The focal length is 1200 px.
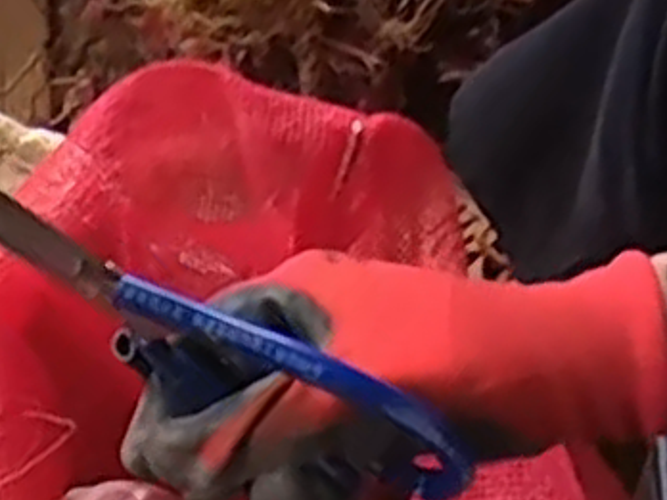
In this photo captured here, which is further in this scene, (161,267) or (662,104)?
(161,267)

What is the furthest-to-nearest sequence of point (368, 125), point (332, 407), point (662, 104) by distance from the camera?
point (368, 125) > point (662, 104) > point (332, 407)

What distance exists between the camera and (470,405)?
34.2cm

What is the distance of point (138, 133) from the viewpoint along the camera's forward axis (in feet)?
1.838

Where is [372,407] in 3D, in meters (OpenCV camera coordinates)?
(0.011, 0.043, 0.333)

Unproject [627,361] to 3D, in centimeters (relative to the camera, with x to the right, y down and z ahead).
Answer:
(8.2, 3.1, 33.8)

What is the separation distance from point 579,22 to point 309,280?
0.953 feet

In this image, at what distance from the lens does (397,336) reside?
0.347 metres

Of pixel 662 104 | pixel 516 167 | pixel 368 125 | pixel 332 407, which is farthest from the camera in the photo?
pixel 516 167

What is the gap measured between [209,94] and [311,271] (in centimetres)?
19.9

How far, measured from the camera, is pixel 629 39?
497 mm

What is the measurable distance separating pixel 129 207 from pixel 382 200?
12.2cm

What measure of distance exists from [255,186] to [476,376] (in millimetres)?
245

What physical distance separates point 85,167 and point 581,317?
30.2cm

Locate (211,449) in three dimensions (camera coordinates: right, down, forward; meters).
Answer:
(-0.035, 0.057, 0.343)

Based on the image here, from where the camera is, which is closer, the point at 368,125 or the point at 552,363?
the point at 552,363

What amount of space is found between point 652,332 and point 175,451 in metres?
0.141

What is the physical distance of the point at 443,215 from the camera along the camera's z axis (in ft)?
1.919

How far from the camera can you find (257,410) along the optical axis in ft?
1.122

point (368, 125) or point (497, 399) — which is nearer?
point (497, 399)

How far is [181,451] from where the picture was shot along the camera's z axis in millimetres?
349

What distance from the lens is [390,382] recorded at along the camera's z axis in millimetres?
337

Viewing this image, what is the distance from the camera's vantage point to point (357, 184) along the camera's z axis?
1.821ft
